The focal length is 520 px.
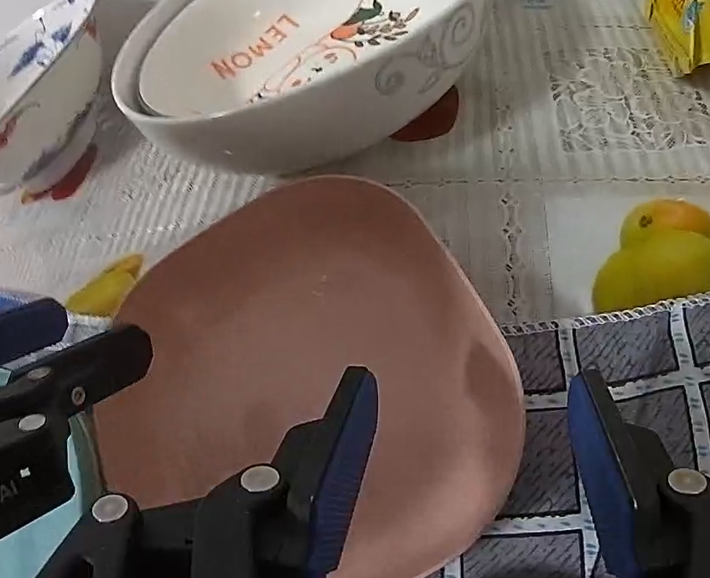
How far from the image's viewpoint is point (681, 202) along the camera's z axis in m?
0.164

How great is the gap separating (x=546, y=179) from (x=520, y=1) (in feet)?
0.499

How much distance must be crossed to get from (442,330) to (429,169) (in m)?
0.089

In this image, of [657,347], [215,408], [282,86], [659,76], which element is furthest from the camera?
[282,86]

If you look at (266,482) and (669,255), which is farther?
(669,255)

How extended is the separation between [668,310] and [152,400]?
0.188m

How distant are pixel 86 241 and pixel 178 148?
115 millimetres

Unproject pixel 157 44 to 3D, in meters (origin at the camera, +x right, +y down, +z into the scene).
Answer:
(-0.117, -0.130, 0.252)

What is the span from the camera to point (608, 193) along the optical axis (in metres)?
0.180

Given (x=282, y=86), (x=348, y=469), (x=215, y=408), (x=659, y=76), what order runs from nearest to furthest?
(x=348, y=469) → (x=215, y=408) → (x=659, y=76) → (x=282, y=86)

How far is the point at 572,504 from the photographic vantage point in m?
0.135

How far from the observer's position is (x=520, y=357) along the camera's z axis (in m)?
0.162

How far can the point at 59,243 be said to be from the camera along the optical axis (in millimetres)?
282

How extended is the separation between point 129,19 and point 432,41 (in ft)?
1.004

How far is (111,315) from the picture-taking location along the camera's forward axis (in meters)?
0.225

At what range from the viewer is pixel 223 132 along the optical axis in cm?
17.9

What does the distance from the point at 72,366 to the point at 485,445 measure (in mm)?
120

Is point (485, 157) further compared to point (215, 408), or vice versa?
point (485, 157)

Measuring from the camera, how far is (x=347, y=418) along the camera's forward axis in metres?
0.099

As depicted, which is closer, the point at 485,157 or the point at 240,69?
the point at 485,157

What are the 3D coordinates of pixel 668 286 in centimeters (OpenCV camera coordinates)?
(10.7, 0.0, 15.5)

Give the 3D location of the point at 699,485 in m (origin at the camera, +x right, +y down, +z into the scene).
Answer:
(0.053, 0.034, 0.065)

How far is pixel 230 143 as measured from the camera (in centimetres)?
18.7
